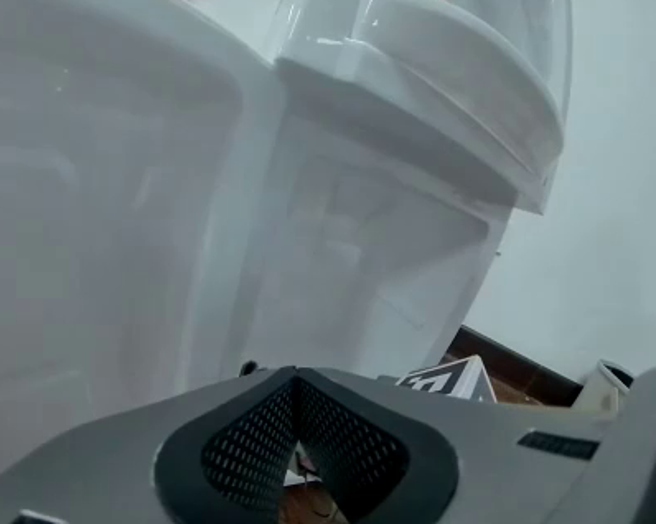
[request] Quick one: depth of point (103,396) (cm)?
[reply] 10.8 cm
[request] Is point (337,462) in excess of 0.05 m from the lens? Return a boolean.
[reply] true
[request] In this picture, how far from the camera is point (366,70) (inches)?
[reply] 3.7 in
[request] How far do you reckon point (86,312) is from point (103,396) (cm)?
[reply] 6.5 cm
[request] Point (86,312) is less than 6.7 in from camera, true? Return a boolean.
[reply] true
